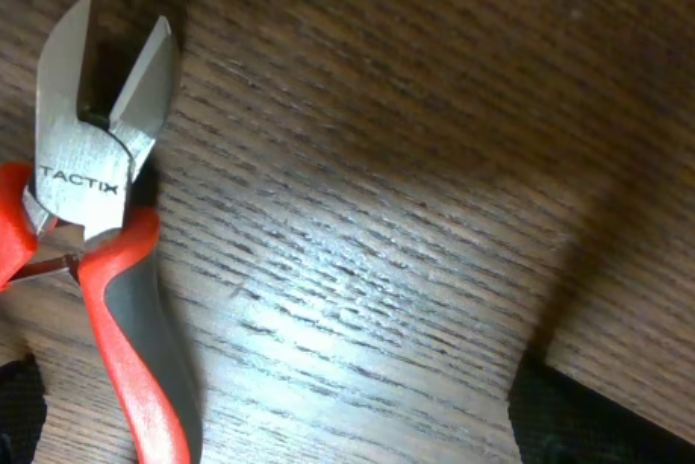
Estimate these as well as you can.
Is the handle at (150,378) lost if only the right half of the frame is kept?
yes
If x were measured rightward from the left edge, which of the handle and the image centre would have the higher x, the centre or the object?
the centre
